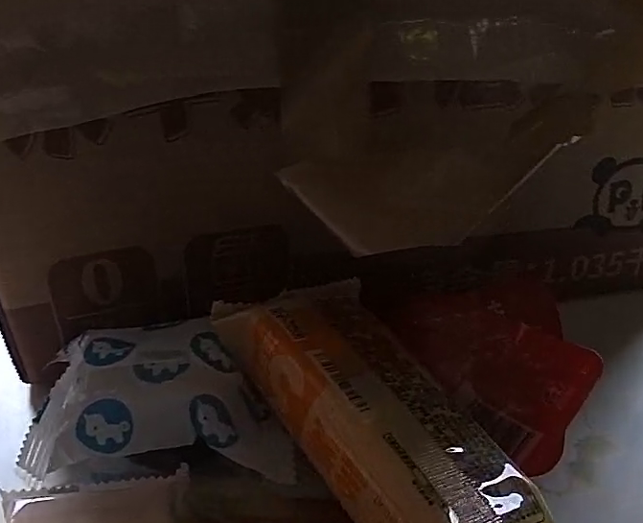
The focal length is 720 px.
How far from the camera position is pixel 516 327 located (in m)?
0.233

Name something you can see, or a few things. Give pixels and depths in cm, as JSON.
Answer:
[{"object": "cardboard box", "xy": [325, 13], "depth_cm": 19.6}, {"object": "long orange bar", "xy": [392, 455], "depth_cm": 16.6}]

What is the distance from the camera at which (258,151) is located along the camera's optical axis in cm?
21.8

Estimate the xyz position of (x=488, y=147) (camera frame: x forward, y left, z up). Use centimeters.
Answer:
(21.0, -4.9, 3.5)

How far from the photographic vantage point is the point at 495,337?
0.758ft

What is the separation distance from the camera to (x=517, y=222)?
258 mm

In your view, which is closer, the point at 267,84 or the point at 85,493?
the point at 85,493

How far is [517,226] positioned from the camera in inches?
10.23

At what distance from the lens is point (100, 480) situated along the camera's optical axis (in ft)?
0.614

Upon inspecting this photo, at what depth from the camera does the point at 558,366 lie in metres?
0.212

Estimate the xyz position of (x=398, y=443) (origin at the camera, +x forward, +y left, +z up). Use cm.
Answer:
(17.0, -1.9, -4.4)

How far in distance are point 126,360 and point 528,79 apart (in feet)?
0.492

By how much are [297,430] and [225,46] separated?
0.354 ft

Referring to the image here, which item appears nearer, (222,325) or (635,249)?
(222,325)

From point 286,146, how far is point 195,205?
0.111 feet

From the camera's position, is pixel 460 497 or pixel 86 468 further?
pixel 86 468

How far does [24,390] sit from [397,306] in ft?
0.457

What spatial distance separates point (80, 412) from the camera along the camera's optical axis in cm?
19.1
